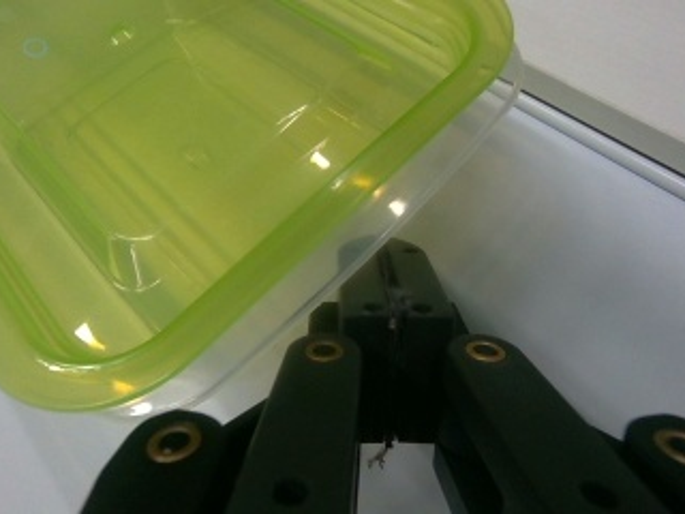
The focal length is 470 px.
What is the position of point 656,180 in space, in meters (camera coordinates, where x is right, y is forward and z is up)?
(0.082, 0.122, 0.020)

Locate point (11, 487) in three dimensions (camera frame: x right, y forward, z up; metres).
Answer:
(-0.077, 0.105, -0.053)

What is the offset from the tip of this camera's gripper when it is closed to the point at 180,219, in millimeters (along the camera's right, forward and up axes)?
(-51, 17, 17)

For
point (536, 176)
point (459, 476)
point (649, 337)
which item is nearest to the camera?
point (459, 476)

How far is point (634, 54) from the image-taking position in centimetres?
12.7

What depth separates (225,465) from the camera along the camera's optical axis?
5.7cm

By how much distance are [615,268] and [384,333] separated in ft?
0.235

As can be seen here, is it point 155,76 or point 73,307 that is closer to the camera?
point 73,307

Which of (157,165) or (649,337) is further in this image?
(157,165)

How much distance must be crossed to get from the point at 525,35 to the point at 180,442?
0.446 ft

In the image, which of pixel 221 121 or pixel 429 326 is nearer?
pixel 429 326

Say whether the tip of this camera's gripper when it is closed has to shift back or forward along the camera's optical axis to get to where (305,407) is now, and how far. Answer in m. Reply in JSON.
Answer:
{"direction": "back", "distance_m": 0.053}

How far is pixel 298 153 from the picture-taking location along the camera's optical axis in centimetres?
13.6

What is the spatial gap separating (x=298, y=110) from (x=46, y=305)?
3.55 inches

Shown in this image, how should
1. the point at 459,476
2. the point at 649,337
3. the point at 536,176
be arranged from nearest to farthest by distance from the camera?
the point at 459,476
the point at 649,337
the point at 536,176

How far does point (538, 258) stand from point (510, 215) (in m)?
0.014

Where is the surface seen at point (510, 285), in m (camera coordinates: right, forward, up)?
(0.041, 0.115, -0.007)

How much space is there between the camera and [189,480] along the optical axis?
52 mm

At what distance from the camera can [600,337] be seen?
107mm

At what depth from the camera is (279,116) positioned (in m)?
0.146

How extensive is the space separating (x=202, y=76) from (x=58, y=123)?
53 millimetres

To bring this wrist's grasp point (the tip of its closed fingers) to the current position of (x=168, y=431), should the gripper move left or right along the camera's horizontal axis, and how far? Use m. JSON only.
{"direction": "left", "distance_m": 0.029}

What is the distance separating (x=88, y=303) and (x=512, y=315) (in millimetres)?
104

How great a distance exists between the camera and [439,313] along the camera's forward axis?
7.5 centimetres

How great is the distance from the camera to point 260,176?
0.133 m

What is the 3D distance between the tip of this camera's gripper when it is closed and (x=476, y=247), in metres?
0.031

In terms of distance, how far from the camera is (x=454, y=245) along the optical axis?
0.122 meters
